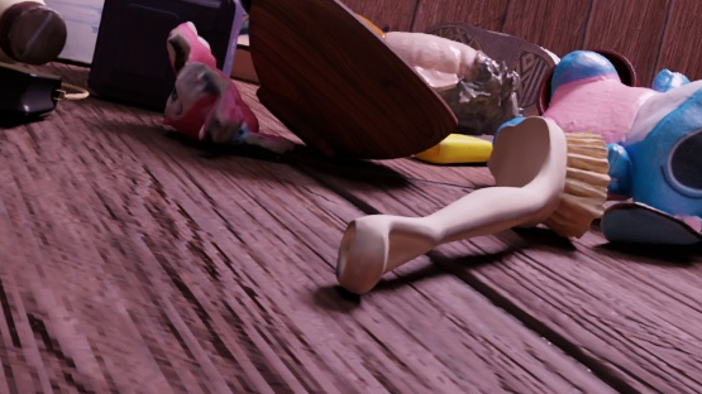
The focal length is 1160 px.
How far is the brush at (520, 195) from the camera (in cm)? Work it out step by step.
Opposite edges: (343, 235), (609, 164)
Real span across the view ≈ 12.4 cm
Span in the image = √((609 - 343)² + (235 - 164)²) = 275 px
Depth = focal length · real span / span in the image = 1160 · 12.4 / 275 = 52.3 cm
